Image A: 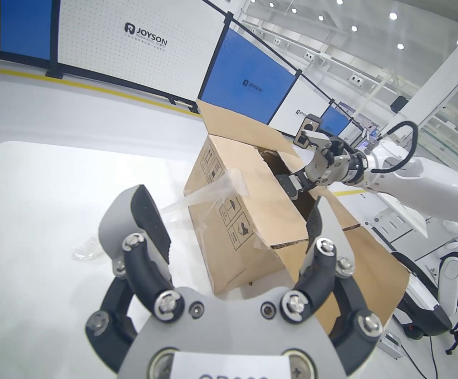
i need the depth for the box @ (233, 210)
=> approx. 0.255 m
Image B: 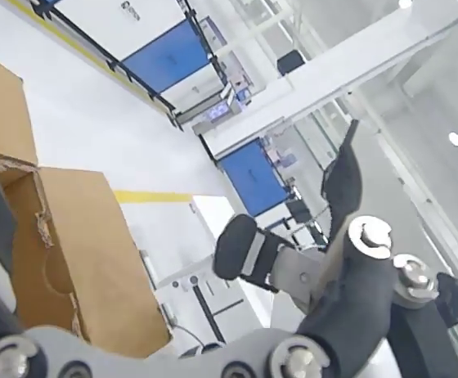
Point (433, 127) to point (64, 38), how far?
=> approx. 7.886 m
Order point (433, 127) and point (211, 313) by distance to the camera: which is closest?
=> point (211, 313)
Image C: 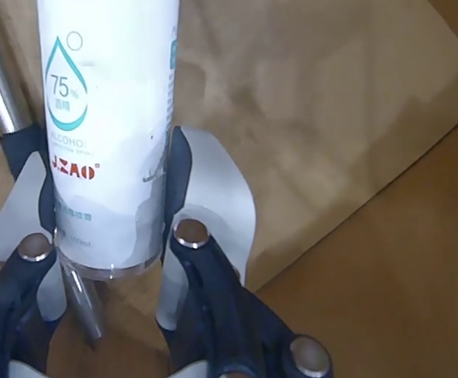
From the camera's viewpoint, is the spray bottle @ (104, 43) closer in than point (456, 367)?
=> yes
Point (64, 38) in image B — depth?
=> approx. 3.202 m
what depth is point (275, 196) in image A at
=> approx. 0.288 m
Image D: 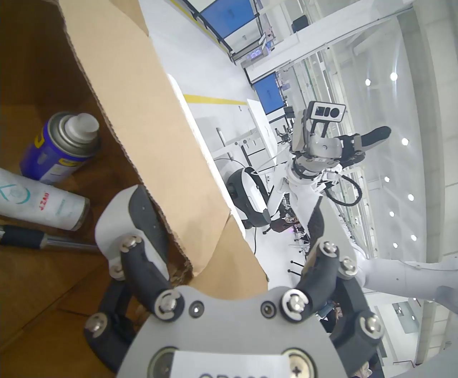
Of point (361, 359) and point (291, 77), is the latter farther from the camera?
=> yes
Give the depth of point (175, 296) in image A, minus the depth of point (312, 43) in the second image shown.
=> -8.136 m
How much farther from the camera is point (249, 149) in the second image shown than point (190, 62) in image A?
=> 5.887 m
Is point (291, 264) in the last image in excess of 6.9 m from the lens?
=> no
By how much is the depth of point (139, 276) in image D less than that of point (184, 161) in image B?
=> 5.488 m
